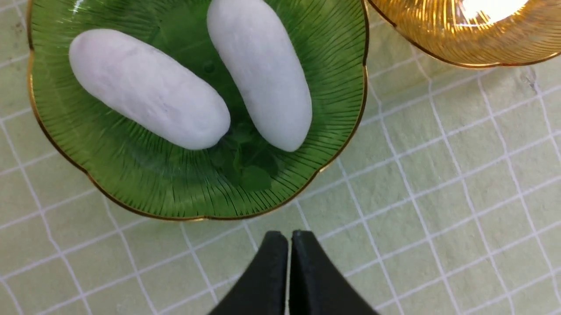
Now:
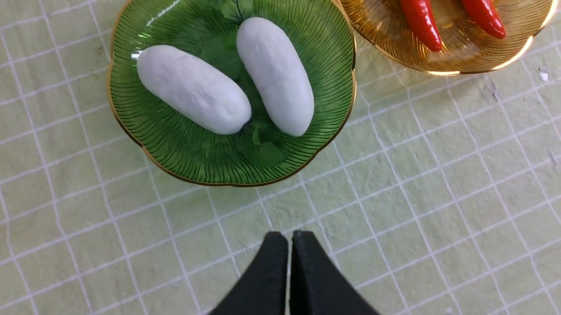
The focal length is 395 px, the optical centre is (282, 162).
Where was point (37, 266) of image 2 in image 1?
out of view
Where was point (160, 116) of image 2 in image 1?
[110, 120]
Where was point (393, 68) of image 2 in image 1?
[413, 52]
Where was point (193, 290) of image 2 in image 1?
out of view
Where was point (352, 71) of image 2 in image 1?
[364, 64]
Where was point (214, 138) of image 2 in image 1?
[182, 150]
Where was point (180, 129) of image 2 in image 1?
[138, 137]
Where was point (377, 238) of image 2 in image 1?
[383, 261]
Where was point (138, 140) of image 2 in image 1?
[81, 163]
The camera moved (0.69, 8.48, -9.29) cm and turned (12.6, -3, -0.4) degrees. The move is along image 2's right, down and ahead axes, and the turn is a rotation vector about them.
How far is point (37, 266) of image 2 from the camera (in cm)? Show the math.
In image 1: out of view, so can't triangulate
Depth ≈ 38.6 cm
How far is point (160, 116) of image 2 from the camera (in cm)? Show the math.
In image 1: (110, 120)
Lens distortion: small
With the camera's turn undone = (110, 120) rotated by (-12.6, 3, 0.4) degrees = (134, 206)
Parallax in y = 206 - 116 = 90 px
Pixels from centre = 206 - 162 = 44 px
Depth = (focal length · move down - pixels from centre · move ahead) / parallax = (395 · 8.48 - 44 · (-9.29)) / 90 = (3349.6 - (-408.76)) / 90 = 3758.36 / 90 = 41.8 cm
